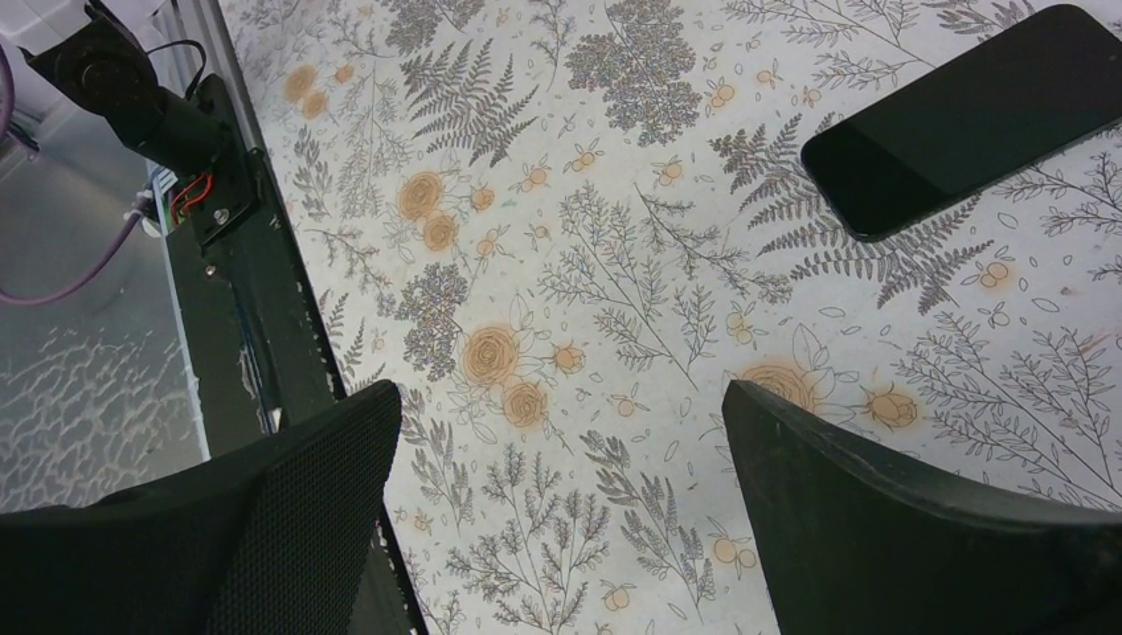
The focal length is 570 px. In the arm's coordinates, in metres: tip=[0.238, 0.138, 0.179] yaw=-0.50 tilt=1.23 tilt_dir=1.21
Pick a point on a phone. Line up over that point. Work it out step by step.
Phone: at (1022, 95)
Spot straight below the gripper: (691, 458)
Offset right in the picture ≈ 0.183 m
Offset up in the picture ≈ 0.170 m
Picture right, in the arm's axes = (cos(yaw), sin(yaw)) = (cos(-0.50), sin(-0.50)) = (0.878, -0.479)
Picture up, in the arm's axes = (-sin(yaw), cos(yaw)) = (0.479, 0.878)
Move = offset right × picture right + offset up × picture up = 0.183 × (0.878, -0.479) + 0.170 × (0.479, 0.878) = (0.242, 0.062) m
Target = tip + move = (0.238, 0.138) + (0.242, 0.062) = (0.480, 0.200) m
Length of the move = √(0.242² + 0.062²) = 0.250 m
Already lined up (within 0.02 m)? 0.250 ≥ 0.02, so no
